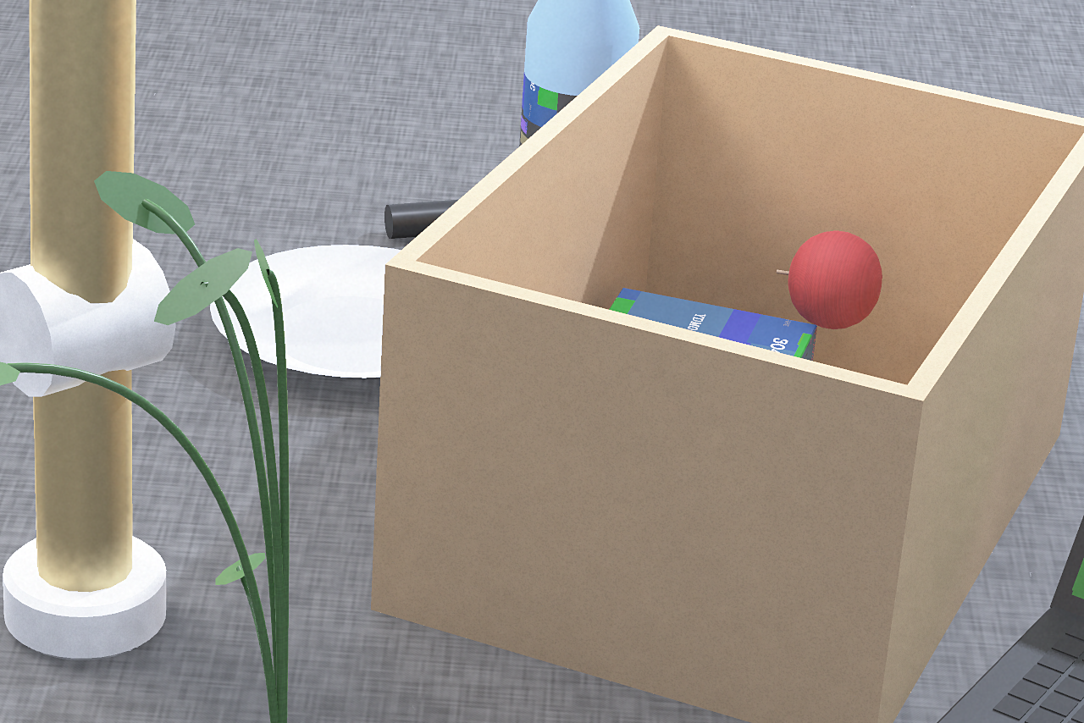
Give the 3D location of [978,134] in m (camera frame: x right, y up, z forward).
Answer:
(0.271, 0.141, 1.813)

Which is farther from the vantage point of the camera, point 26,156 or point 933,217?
point 26,156

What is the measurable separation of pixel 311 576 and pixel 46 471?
0.629 ft

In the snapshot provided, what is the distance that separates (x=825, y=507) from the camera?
1.510m

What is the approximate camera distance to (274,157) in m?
2.196

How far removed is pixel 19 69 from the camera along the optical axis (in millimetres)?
2311

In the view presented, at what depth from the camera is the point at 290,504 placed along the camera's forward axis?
69.18 inches

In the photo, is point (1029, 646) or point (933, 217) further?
point (933, 217)

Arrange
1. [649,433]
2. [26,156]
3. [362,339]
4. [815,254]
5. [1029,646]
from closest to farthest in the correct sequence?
1. [649,433]
2. [1029,646]
3. [815,254]
4. [362,339]
5. [26,156]

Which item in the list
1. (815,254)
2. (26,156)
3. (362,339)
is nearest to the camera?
(815,254)

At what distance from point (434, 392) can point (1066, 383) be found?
0.488m

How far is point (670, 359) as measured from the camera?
1510 millimetres

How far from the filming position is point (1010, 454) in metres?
1.737

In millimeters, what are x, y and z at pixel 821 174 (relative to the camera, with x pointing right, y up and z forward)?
(179, 120, 1869)

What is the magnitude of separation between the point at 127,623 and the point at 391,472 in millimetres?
166

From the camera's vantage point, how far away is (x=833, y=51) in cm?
245.4

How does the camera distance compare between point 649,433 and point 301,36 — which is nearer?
point 649,433

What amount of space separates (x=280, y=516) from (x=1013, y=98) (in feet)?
4.182

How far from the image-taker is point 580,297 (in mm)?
1835

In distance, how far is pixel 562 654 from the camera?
1619 mm

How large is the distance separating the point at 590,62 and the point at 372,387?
264 mm

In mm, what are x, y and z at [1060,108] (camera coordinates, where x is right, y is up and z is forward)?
(422, 206, 2375)

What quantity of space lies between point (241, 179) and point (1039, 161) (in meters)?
0.637
